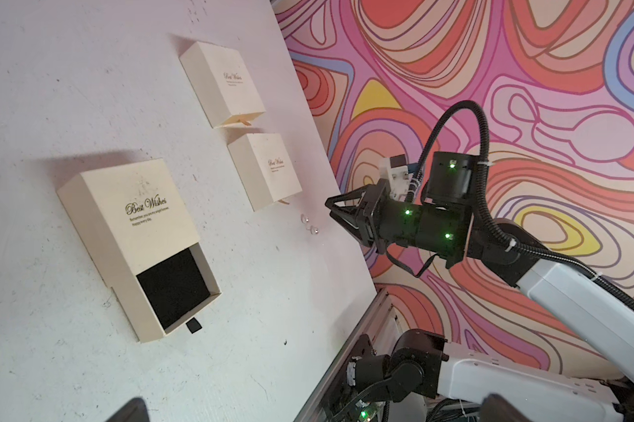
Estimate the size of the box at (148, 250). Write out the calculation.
True span ≈ 13.2 cm
Edges: (105, 168), (186, 320)
Span in the image = √((186 − 105)² + (320 − 168)²) = 172 px
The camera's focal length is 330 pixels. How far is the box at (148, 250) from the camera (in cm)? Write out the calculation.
Depth = focal length × true span ÷ span in the image = 330 × 13.2 ÷ 172 = 25.3 cm
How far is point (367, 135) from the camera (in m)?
0.758
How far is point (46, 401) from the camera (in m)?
0.208
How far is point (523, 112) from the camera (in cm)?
62.2
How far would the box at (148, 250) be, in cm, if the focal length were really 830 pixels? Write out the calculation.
Depth = focal length × true span ÷ span in the image = 830 × 13.2 ÷ 172 = 63.7 cm
